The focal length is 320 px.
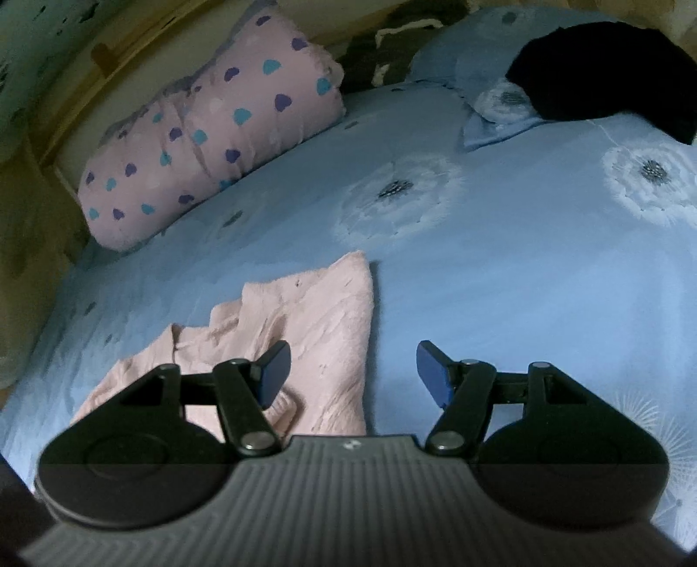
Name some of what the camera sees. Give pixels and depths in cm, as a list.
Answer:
- blue pillow (478, 70): 48.8 cm
- bare sheet (500, 278): 22.8 cm
- black garment (597, 70): 28.2 cm

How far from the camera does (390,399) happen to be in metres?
0.202

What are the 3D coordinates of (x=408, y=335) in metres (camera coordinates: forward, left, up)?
(0.234, -0.041, -0.046)

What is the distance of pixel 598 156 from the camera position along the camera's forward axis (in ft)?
0.847

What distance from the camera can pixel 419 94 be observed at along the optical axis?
0.680 meters

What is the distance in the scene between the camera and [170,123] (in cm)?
70.3

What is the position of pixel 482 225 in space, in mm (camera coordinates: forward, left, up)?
(277, -118, 42)

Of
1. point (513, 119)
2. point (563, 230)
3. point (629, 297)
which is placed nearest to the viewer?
point (629, 297)

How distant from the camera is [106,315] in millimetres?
624

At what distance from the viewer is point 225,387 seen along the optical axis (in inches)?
3.11

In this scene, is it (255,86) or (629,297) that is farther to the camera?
(255,86)

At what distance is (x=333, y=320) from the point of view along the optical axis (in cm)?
25.5

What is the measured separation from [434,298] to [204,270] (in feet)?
1.314

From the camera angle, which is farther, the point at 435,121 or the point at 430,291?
the point at 435,121

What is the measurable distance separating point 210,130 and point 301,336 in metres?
0.665

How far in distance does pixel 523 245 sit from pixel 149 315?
0.569 meters

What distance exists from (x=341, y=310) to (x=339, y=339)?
2.7 centimetres

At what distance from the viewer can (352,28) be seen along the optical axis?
1008mm
